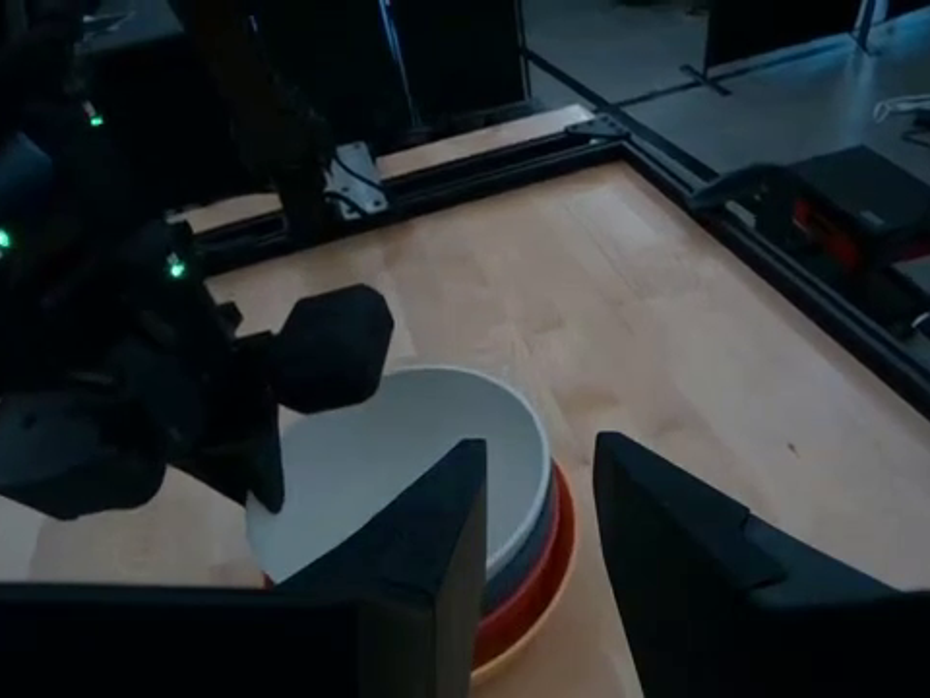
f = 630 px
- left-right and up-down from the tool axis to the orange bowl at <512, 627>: right: 0.2 in / down: 6.2 in
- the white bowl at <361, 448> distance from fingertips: 10.0 in
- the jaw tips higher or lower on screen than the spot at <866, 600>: higher
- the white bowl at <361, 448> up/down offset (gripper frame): down: 4.5 in
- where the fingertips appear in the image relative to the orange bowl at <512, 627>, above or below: above
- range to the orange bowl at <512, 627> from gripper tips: 8.0 in
